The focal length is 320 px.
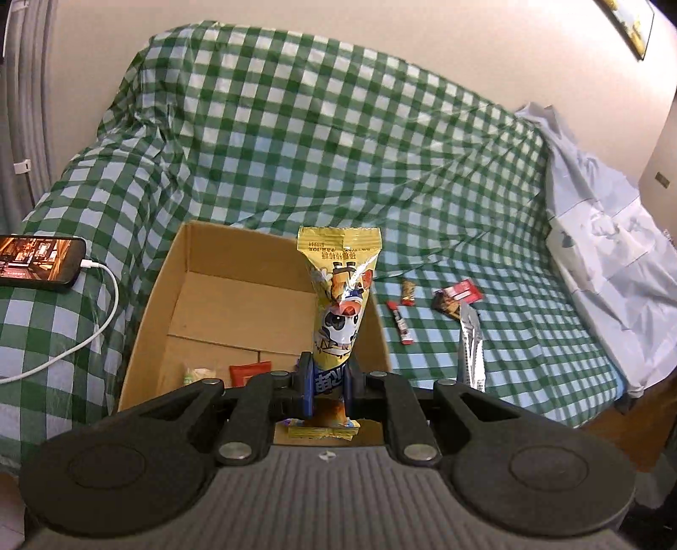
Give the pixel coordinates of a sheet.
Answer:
(613,253)

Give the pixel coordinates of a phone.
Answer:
[40,264]

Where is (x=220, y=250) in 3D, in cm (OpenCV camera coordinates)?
(-17.2, -5.1, 47.5)

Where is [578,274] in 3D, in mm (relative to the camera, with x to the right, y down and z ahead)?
(882, -29, 859)

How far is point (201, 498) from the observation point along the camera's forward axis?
1.68 inches

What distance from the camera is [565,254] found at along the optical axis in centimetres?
88.7

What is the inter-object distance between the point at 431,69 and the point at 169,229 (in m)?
0.832

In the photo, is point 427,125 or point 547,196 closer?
point 427,125

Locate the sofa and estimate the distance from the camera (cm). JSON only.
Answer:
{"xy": [507, 338], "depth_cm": 65.7}

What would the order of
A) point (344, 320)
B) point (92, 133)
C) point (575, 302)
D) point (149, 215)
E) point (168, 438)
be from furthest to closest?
1. point (575, 302)
2. point (92, 133)
3. point (149, 215)
4. point (344, 320)
5. point (168, 438)

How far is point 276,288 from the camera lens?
0.539m

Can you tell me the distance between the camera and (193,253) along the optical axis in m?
0.473

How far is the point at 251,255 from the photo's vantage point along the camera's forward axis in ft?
1.608

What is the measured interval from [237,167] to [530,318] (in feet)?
2.792

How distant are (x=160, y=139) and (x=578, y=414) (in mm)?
1139

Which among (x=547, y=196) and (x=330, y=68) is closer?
(x=330, y=68)

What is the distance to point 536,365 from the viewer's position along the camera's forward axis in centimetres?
61.1

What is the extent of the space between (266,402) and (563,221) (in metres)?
1.180

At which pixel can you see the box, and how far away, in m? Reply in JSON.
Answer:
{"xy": [237, 296], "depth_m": 0.498}

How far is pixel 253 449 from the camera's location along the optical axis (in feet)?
0.194

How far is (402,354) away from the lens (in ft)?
1.798
